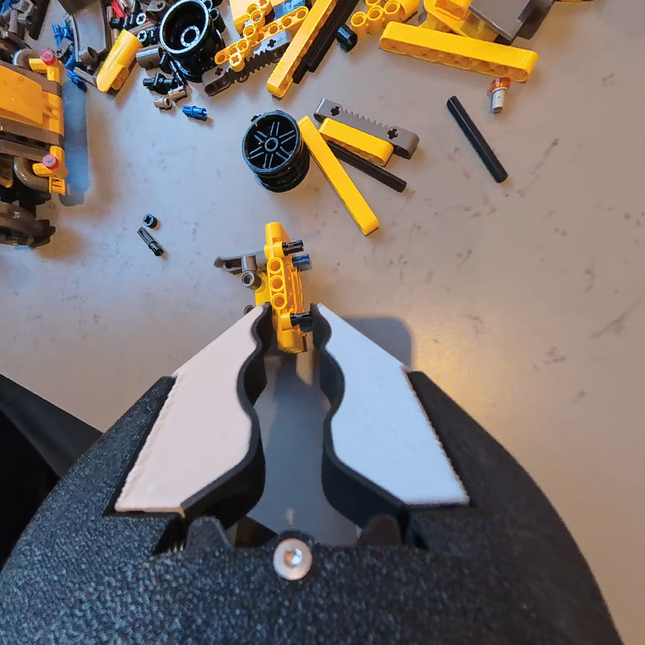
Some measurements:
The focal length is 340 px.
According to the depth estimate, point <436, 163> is one hundred seventy-two millimetres from the camera.
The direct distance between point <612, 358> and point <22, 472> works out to four hundred thirty-six millimetres.
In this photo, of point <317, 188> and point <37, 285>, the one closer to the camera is point <317, 188>.
